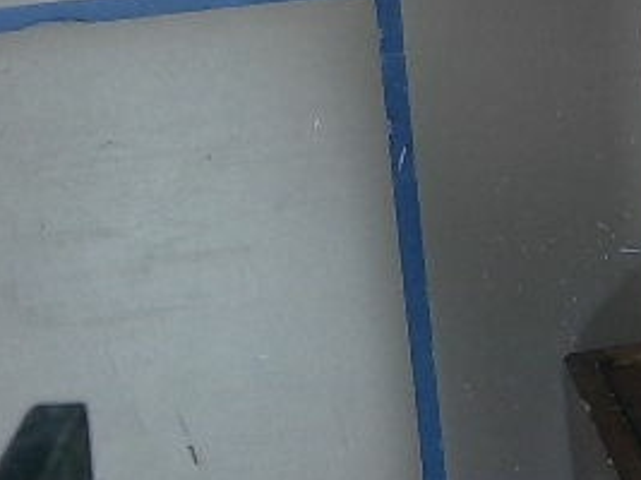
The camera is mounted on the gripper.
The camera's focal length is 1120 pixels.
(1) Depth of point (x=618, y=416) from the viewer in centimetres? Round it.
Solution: about 41 cm
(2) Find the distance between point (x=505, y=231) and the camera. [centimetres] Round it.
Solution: about 46 cm
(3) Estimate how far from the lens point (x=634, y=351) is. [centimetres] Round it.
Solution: about 46 cm
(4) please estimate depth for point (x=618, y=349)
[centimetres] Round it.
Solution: about 46 cm
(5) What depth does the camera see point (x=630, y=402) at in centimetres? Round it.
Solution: about 42 cm
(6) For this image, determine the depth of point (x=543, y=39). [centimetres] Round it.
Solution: about 43 cm
